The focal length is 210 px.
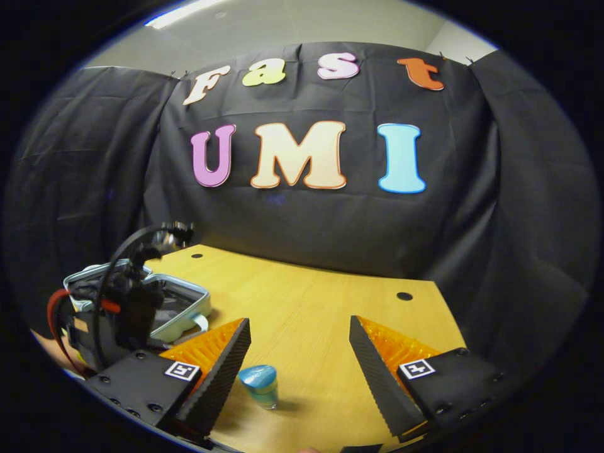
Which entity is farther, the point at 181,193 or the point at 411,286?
the point at 181,193

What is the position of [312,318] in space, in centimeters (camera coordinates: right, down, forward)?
(2.7, 26.5, 47.0)

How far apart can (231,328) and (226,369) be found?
0.154 feet

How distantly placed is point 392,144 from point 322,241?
0.506 metres

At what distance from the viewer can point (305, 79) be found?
2.286 ft

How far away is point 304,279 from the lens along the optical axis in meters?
0.687

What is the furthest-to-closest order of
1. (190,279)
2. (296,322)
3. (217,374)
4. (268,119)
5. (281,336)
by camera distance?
(268,119) → (190,279) → (296,322) → (281,336) → (217,374)

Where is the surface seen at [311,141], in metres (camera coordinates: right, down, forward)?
(0.038, -0.377, 0.726)

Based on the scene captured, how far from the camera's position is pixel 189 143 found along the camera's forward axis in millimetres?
853

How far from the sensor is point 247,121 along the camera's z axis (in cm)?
77.0

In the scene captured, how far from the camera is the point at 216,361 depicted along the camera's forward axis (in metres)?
0.081

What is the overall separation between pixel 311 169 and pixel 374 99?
1.486 ft

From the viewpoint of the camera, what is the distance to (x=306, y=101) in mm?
709

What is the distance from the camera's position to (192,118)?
2.762 feet

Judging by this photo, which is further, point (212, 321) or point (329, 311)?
point (329, 311)

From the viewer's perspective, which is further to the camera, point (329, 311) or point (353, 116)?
point (353, 116)

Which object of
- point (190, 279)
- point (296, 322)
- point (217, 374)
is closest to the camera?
point (217, 374)

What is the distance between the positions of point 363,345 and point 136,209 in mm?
1289

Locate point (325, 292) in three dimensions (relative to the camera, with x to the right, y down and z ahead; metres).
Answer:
(0.074, 0.234, 0.597)

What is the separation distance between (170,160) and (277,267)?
875mm

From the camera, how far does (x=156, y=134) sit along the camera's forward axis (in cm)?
88.0

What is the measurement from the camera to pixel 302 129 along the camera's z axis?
726mm

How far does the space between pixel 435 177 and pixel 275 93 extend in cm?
78.5
